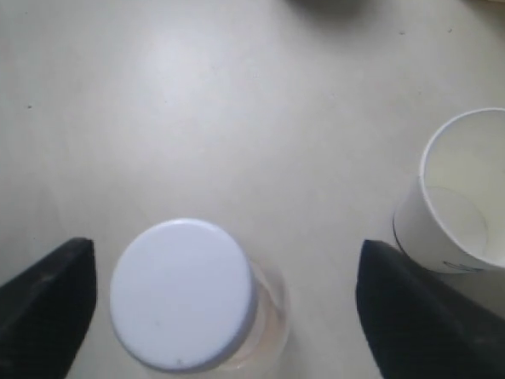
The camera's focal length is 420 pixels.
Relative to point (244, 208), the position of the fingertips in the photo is lower.
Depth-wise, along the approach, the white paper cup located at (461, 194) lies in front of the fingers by 13.6 centimetres.
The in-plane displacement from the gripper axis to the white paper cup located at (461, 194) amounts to 14.5 centimetres to the right and 4.2 centimetres down.
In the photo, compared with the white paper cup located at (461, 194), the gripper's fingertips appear lower.
